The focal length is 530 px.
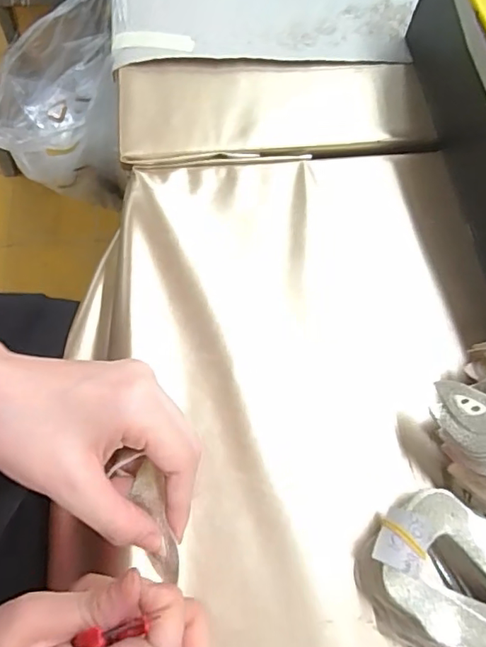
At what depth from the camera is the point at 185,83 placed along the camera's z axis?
17.81 inches

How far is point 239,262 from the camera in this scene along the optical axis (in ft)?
1.407

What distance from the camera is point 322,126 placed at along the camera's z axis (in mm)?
448

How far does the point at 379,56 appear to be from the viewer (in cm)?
46.9

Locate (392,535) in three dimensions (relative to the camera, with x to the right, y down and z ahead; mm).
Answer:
(90, 124, 349)

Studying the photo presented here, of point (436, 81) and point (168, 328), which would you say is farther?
point (436, 81)

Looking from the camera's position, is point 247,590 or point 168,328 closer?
point 247,590

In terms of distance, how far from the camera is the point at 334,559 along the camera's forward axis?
0.365 meters

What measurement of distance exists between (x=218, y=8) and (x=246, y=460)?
0.411 metres

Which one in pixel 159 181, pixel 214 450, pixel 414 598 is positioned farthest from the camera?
pixel 159 181

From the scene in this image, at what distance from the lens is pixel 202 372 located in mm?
397

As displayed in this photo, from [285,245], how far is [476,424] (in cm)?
18.8

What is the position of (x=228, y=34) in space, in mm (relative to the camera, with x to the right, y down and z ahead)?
(-14, -275, 457)

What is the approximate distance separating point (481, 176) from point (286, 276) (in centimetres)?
20.5

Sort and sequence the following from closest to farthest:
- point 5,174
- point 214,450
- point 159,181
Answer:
1. point 214,450
2. point 159,181
3. point 5,174

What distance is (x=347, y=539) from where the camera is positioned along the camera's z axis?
0.375 meters

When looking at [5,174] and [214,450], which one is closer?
[214,450]

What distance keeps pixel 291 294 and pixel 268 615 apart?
0.702 ft

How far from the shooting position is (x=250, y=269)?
1.402ft

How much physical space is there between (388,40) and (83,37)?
0.339 m

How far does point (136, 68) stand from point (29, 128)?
0.653 feet

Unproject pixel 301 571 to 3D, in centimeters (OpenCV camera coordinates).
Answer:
(3.6, 14.9, 36.0)

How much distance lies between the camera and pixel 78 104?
1.925ft
